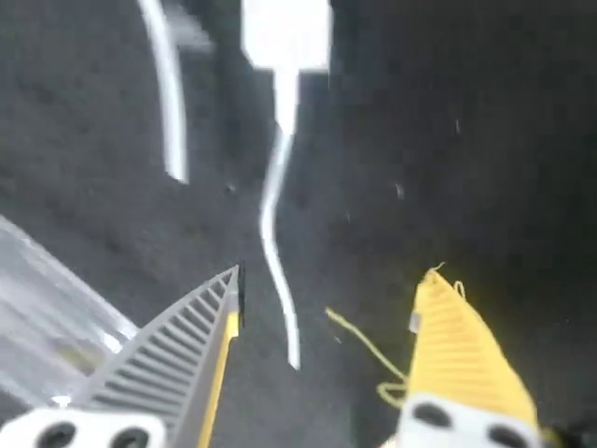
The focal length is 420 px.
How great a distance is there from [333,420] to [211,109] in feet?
0.49

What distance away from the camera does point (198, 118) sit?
0.502 ft

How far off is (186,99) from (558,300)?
0.16 m

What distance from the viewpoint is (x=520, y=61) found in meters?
0.14

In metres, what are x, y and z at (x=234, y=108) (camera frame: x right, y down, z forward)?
(-0.019, -0.039, 0.151)

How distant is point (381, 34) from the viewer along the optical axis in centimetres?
14.0

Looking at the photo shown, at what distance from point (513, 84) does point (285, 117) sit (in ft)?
0.26

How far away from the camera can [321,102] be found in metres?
0.15

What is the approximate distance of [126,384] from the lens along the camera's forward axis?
8.4 cm

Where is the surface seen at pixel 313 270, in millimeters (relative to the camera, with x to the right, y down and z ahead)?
(11, 21, 172)

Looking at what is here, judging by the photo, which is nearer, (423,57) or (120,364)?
(120,364)

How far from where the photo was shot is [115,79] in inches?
5.90

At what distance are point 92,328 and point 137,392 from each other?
0.12m

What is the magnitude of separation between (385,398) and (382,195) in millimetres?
96

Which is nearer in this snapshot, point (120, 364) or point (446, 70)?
point (120, 364)

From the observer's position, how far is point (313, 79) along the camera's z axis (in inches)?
5.77

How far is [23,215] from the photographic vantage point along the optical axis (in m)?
0.17

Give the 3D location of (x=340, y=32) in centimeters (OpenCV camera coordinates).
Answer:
(1.8, -6.2, 14.1)

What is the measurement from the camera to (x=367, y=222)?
16.3cm

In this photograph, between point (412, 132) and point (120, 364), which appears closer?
point (120, 364)
